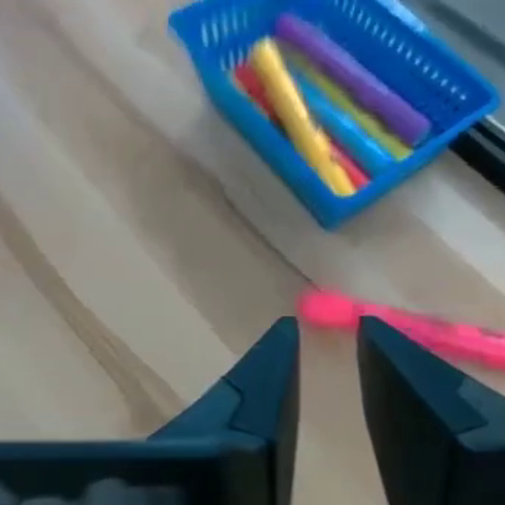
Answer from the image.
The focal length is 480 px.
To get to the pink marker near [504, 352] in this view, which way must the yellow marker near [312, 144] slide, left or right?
right
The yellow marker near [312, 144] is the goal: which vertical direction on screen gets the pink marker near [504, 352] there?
up
